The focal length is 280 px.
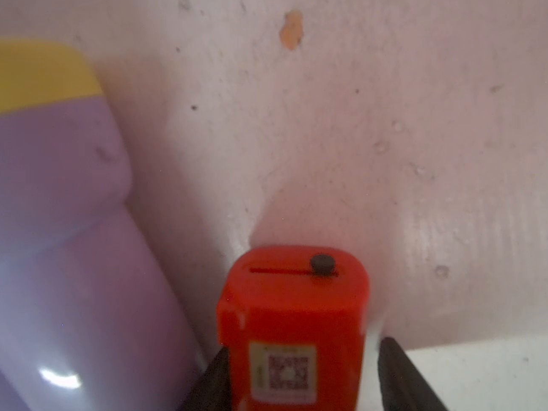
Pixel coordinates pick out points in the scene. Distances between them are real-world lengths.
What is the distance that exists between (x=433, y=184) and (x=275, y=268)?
0.156 feet

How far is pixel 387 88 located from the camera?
0.07 m

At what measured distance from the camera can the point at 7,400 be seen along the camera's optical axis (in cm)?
8.7

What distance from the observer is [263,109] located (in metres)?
0.07

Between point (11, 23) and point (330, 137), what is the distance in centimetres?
8.2

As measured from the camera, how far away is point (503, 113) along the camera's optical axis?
0.06 meters

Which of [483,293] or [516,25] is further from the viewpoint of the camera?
[483,293]

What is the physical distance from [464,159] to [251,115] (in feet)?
0.19

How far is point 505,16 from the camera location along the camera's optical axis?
0.06 meters

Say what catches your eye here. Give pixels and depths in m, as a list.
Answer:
- lilac flashlight (26,225): 0.061 m
- red flashlight (294,300): 0.068 m

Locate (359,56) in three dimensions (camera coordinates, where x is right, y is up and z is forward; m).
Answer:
(0.020, 0.033, 0.064)

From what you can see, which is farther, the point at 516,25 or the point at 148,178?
the point at 148,178

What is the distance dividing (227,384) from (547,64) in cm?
10.7

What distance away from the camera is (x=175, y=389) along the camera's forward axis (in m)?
0.08

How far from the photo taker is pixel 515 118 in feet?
0.20

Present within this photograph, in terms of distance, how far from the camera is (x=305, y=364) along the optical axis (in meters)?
0.07

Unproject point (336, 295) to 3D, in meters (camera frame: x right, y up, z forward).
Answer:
(0.015, -0.020, 0.068)
